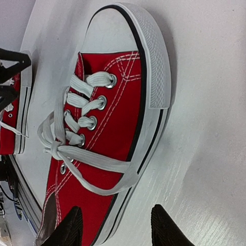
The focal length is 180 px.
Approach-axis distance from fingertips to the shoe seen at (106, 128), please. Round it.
0.04 metres more.
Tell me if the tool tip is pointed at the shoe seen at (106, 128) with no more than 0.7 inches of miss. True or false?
false
